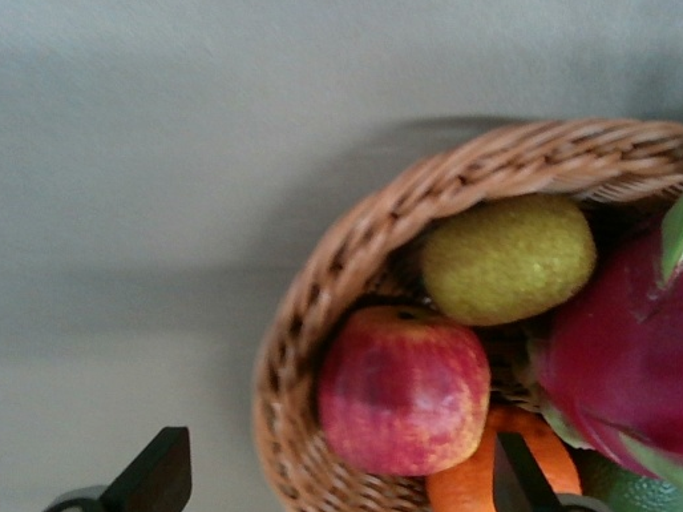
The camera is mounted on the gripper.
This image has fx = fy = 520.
Looking at this photo, what's the depth of the spot at [514, 68]? Tell me briefly. Roughly 21.8 cm.
How far back from the lens is the spot at [627, 149]? Tell me briefly. About 17.2 cm from the camera.
Along the viewing direction, how far away is the spot at [318, 225]? Answer in a sentence. It's roughly 24.6 cm from the lens.
